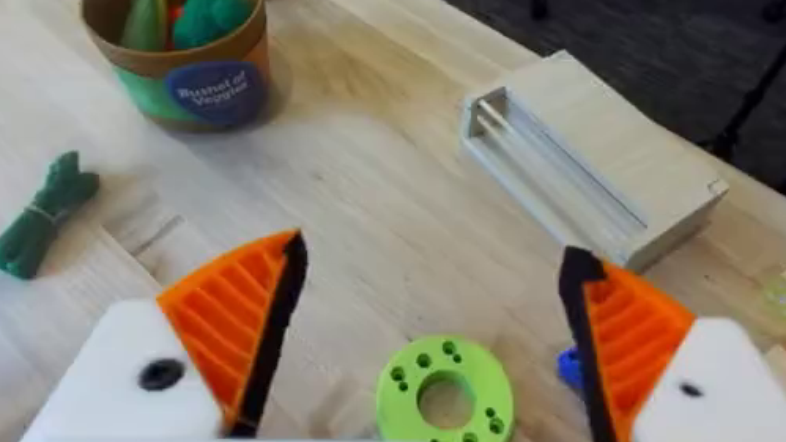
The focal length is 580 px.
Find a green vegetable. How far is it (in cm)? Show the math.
Position in the image: (44, 216)
Edge pixels: (4, 272), (79, 170)
Span in the image = √((79 - 4)² + (272 - 170)²) = 127 px
True span ≈ 8.9 cm
Distance from the camera = focal length · true span / span in the image = 580 · 8.9 / 127 = 40.6 cm
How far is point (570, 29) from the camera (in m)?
2.002
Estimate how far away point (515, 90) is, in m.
0.474
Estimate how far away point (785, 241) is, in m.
0.466
